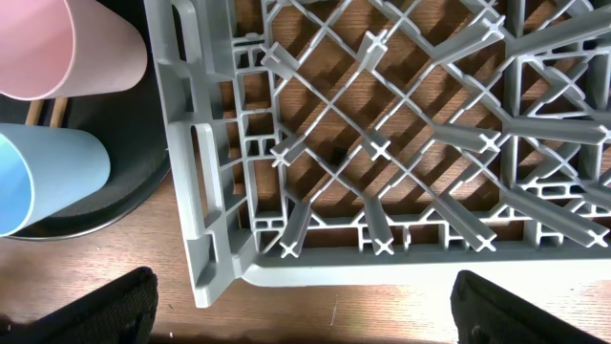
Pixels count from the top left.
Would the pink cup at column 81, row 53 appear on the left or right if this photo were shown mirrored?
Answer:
right
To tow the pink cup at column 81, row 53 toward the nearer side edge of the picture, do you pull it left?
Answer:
yes
